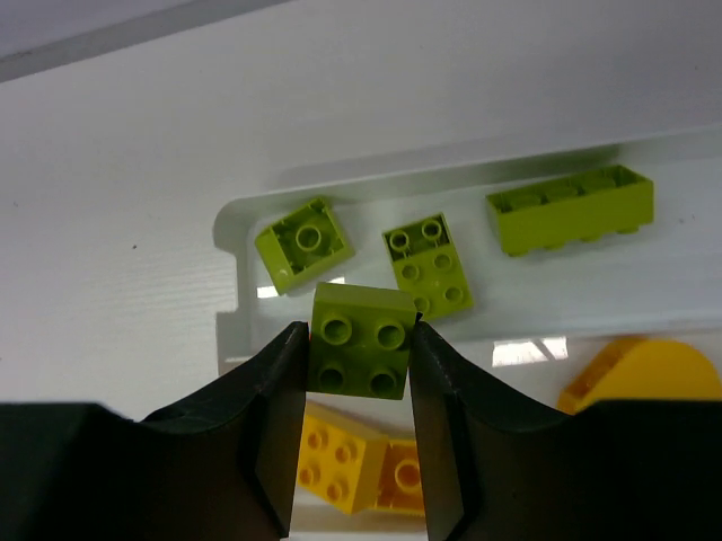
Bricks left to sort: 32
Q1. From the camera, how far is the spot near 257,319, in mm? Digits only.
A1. 244

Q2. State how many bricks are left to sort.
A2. 32 bricks

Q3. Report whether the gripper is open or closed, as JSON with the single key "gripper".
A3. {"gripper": "closed"}

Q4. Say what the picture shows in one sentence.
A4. A black two-fingered gripper holds a green toy brick above a white compartmented container with more green bricks in one section and yellow-orange ones in another.

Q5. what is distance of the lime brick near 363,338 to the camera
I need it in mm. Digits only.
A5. 136

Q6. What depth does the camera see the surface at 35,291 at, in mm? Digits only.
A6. 282

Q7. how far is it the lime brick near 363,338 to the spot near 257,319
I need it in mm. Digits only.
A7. 123

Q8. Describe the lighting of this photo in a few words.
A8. Dim, with dark shadows near the bottom

